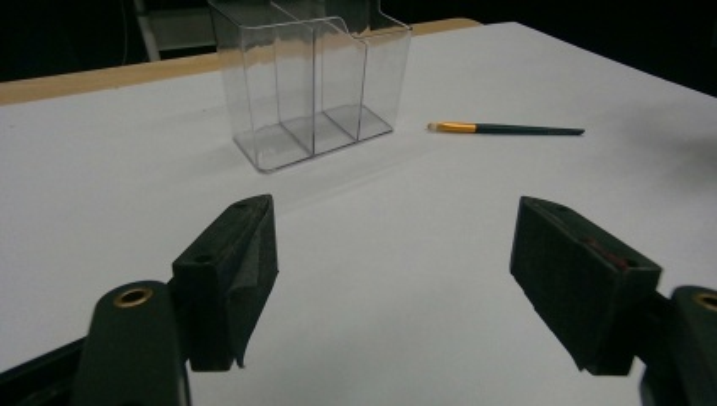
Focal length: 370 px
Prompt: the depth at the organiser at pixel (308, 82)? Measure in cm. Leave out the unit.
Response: 24

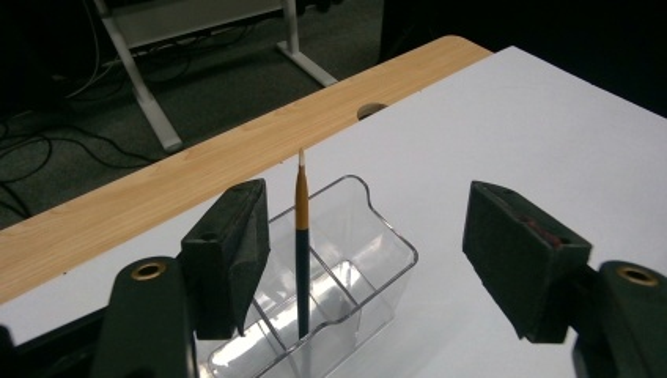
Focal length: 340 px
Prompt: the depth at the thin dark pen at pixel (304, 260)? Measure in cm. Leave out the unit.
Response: 19

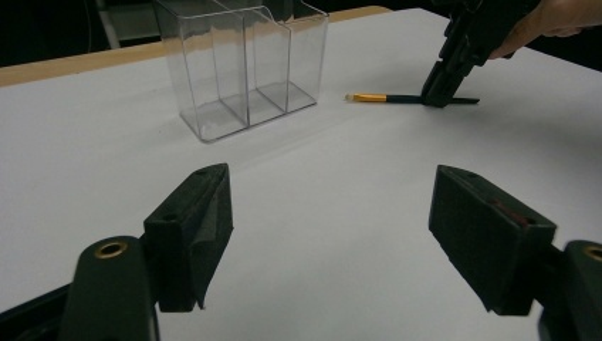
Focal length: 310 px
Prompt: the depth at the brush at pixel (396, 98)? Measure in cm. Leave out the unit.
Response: 33

